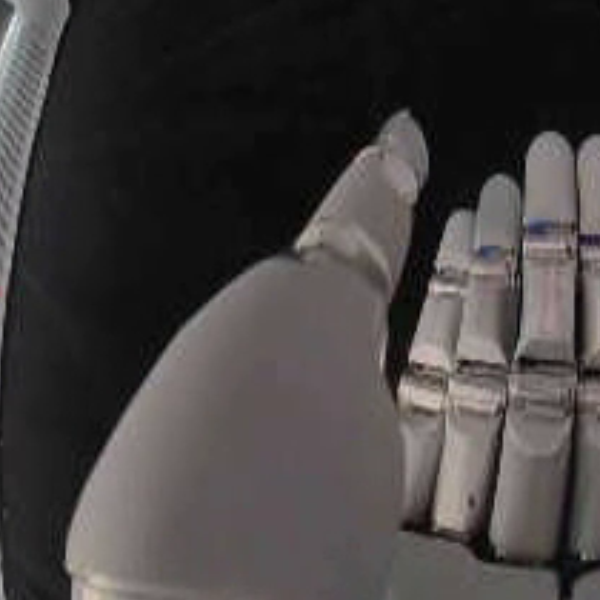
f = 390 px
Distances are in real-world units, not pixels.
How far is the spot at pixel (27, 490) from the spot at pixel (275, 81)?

Just about 105.5 cm.

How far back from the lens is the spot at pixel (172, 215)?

I'd estimate 84.6 cm.

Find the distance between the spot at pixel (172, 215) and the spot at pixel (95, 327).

My estimate is 29.5 cm.

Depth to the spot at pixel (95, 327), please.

88.6 cm or so.

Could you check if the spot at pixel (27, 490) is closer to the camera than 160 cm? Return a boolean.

True

